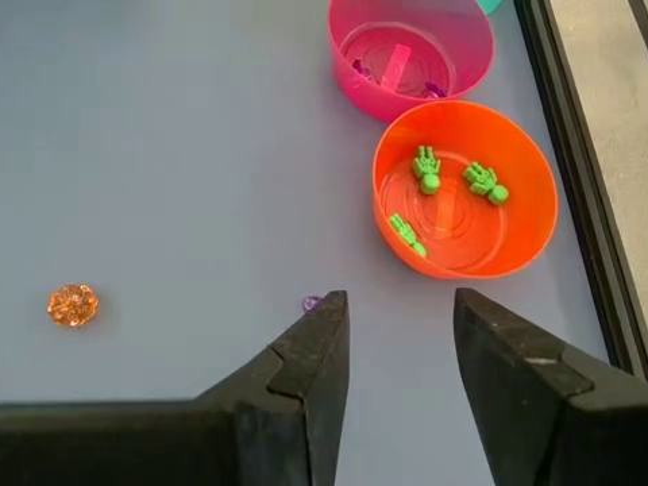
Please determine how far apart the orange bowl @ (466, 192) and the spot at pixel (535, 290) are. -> It's about 3.2 in.
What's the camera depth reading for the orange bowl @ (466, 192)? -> 12.0 in from the camera.
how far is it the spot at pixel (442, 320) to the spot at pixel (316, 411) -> About 8.7 in apart.
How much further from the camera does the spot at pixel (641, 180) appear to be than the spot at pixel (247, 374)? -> Looks like 49.0 in.
